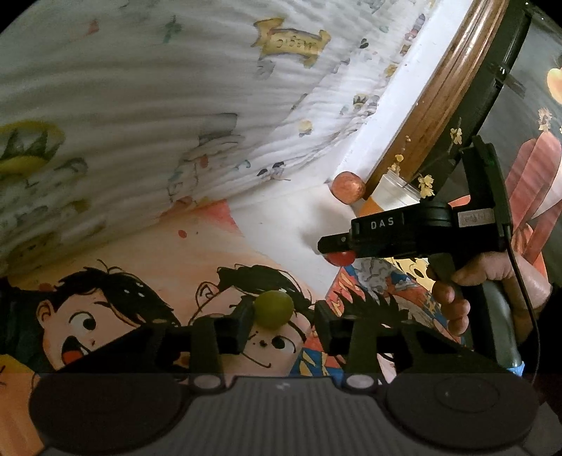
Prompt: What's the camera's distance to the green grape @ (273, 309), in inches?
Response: I'd estimate 6.4in.

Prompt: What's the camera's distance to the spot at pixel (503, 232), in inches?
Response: I'd estimate 5.3in.

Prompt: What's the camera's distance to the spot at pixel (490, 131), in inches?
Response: I'd estimate 20.3in.

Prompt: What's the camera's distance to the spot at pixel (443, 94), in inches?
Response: I'd estimate 15.6in.

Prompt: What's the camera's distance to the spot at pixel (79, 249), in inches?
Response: I'd estimate 4.2in.

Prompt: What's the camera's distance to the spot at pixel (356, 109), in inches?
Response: I'd estimate 10.4in.

